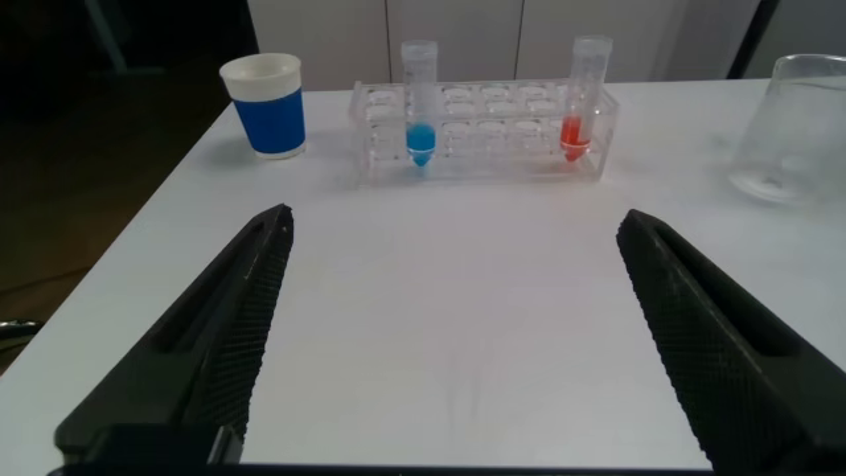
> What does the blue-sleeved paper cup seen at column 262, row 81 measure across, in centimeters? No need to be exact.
6
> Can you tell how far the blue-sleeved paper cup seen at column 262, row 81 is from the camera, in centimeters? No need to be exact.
40
